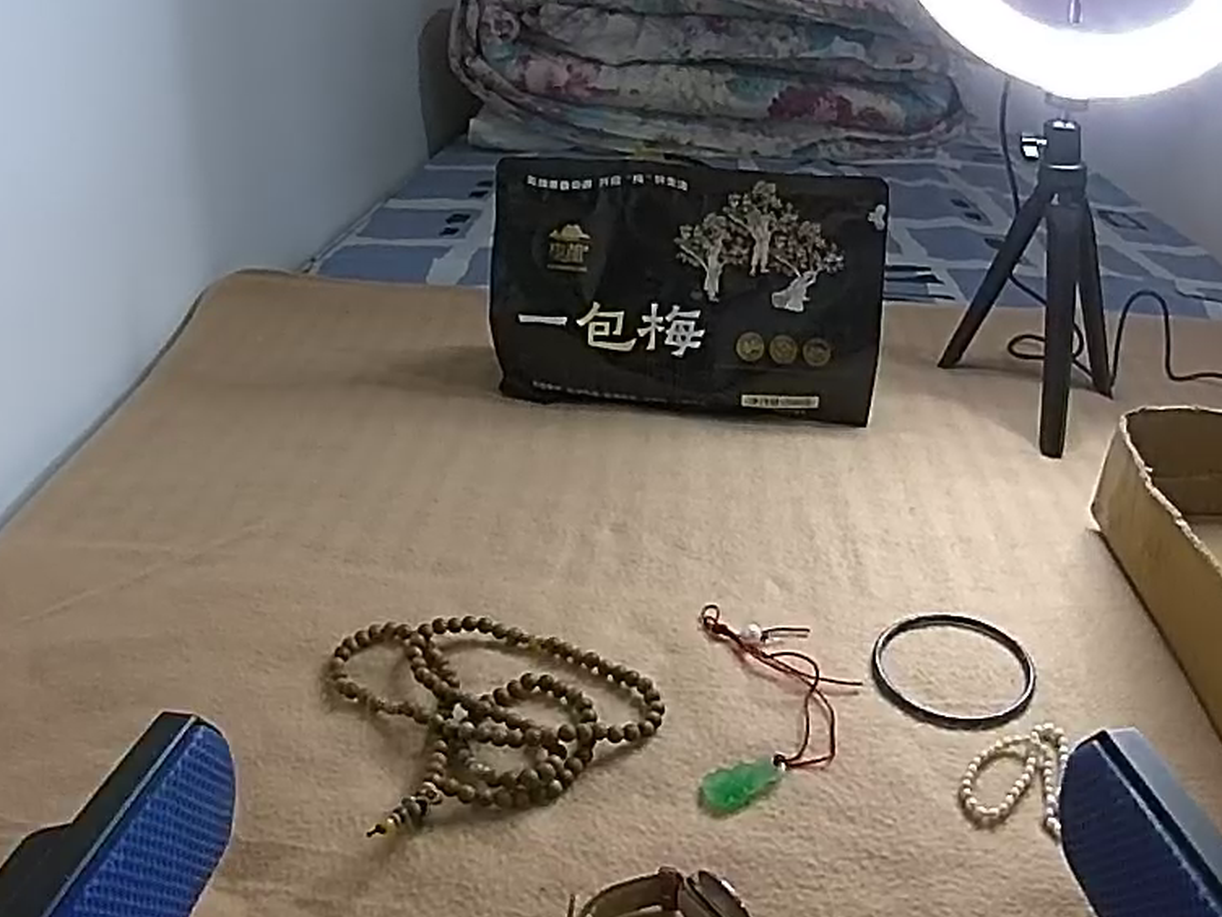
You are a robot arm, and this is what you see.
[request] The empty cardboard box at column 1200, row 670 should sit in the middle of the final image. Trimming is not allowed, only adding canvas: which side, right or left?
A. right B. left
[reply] A
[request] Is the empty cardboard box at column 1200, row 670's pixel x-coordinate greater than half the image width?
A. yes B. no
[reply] A
